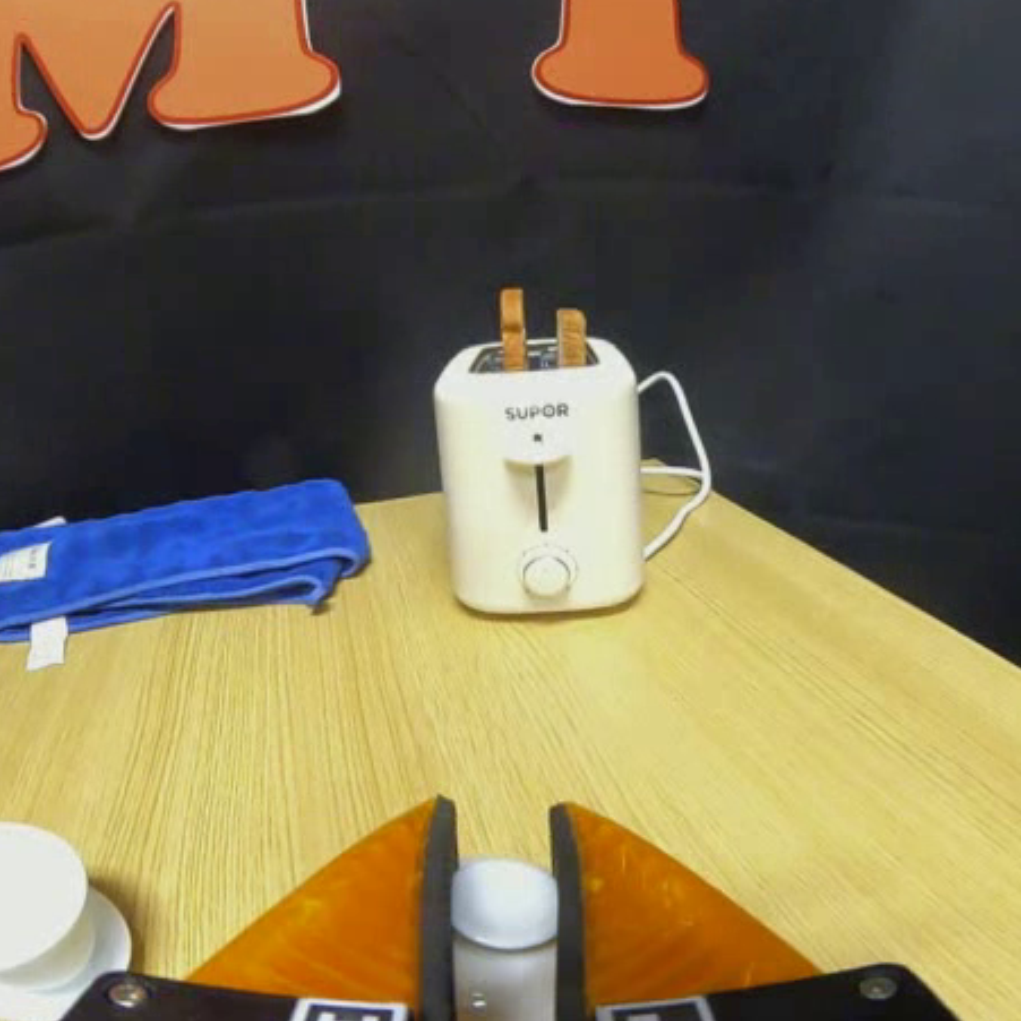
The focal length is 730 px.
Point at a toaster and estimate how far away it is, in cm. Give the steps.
Pixel: (542, 419)
Edge pixels: (442, 483), (639, 469)
Apparent span = sqrt((639 - 442)**2 + (483 - 469)**2) = 197 px
Physical span ~ 12.1 cm
Depth = focal length * physical span / apparent span = 730 * 12.1 / 197 = 44.8 cm
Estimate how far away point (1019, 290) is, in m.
0.581
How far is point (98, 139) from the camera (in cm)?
49.2
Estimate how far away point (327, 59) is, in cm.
50.3
